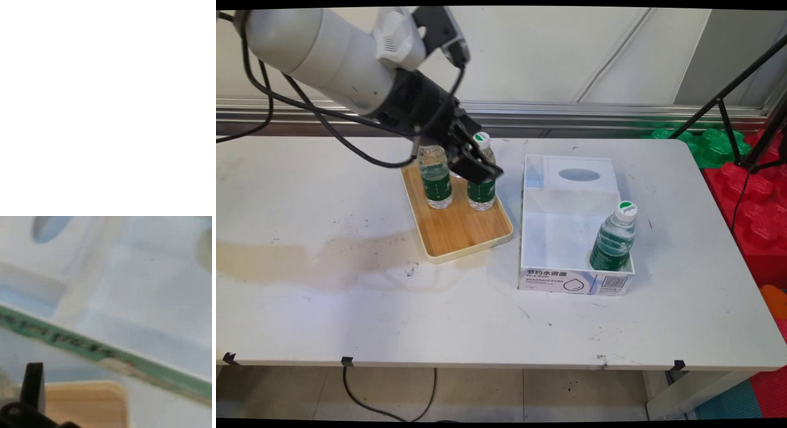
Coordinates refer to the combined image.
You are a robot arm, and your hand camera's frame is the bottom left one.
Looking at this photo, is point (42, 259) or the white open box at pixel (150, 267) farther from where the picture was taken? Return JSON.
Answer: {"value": "white open box at pixel (150, 267)"}
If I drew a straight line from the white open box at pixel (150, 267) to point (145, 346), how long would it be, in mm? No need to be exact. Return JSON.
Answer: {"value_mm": 93}
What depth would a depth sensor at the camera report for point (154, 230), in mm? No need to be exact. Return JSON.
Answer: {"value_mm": 525}
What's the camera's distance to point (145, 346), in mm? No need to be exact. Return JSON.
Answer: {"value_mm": 476}
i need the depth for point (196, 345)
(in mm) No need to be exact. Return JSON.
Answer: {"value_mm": 471}
